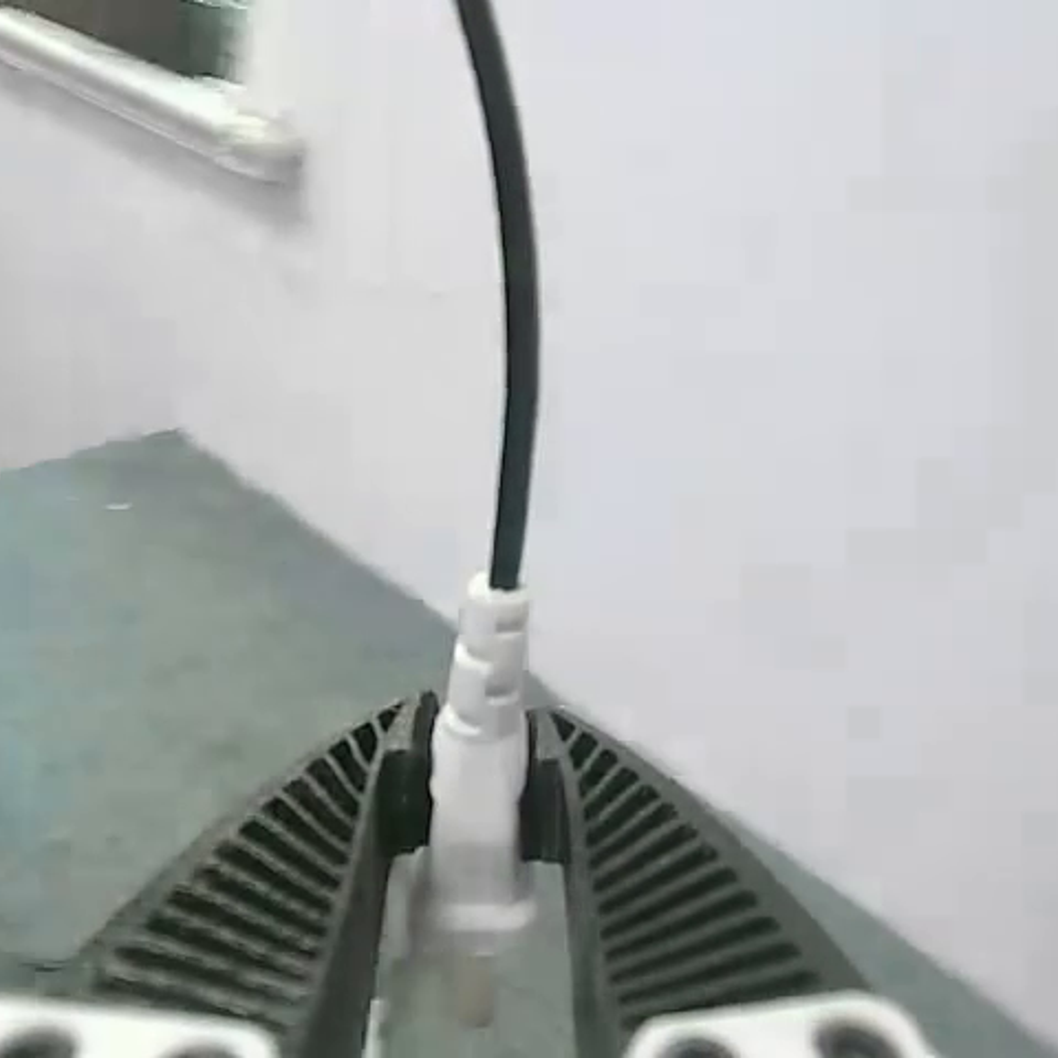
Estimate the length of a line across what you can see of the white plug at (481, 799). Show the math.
True size ≈ 1.0 cm
Edges: (432, 800), (518, 799)
Apparent size = √((518 - 432)² + (800 - 799)²) = 86 px
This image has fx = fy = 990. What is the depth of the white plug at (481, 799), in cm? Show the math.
Distance = focal length · true size / apparent size = 990 · 1.0 / 86 = 11.5 cm
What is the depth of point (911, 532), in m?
0.478
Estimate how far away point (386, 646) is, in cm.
64.8
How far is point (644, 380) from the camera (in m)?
0.539
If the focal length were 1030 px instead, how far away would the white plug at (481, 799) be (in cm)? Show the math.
Distance = focal length · true size / apparent size = 1030 · 1.0 / 86 = 12.0 cm
